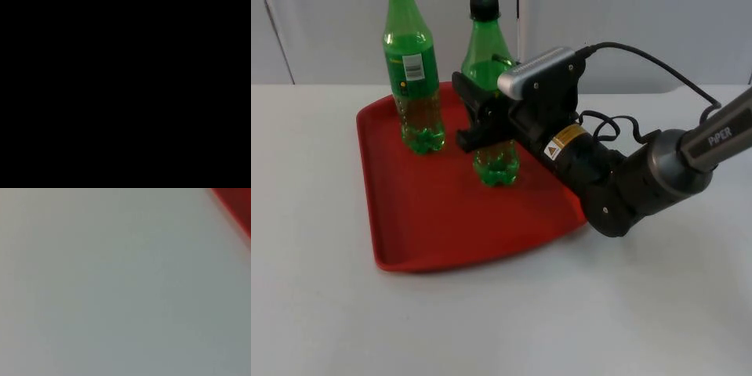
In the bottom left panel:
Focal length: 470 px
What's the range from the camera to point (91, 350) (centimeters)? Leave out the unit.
48.8
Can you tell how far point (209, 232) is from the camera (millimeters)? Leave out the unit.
597
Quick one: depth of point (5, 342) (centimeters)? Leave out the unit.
51.0
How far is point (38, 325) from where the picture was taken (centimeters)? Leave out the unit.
52.2
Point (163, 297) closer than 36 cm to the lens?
No.
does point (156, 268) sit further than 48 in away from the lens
No.
